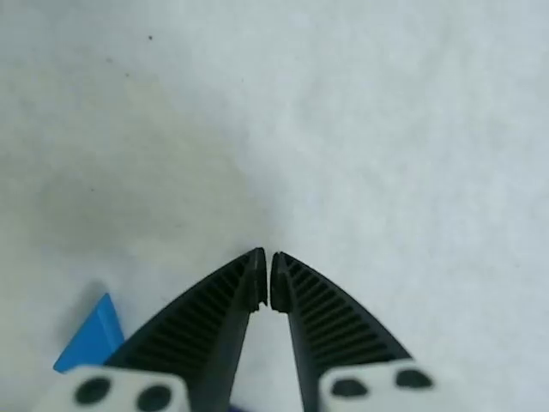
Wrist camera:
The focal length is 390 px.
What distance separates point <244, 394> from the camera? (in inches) approximately 5.8 inches
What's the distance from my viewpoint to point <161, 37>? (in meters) approximately 0.102 meters
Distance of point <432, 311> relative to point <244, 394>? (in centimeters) approximately 7.6 centimeters
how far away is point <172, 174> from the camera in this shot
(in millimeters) approximately 116 millimeters
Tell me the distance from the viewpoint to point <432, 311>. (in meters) approximately 0.128 meters
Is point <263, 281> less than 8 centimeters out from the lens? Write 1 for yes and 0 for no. 0
